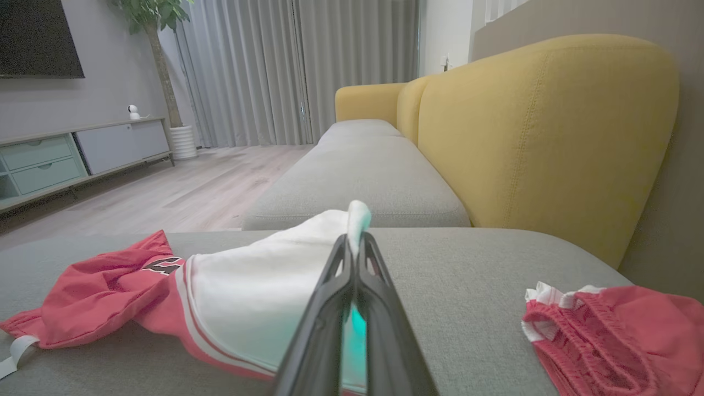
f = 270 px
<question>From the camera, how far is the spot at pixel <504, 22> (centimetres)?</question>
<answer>About 111.3 centimetres.</answer>
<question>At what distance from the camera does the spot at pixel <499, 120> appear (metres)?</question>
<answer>About 0.559 metres.</answer>
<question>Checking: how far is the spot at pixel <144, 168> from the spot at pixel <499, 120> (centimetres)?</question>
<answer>About 330.3 centimetres.</answer>
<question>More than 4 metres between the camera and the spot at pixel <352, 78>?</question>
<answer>No.</answer>
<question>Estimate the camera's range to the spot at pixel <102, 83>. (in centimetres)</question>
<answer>About 228.0 centimetres.</answer>
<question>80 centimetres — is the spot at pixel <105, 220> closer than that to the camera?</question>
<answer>No.</answer>
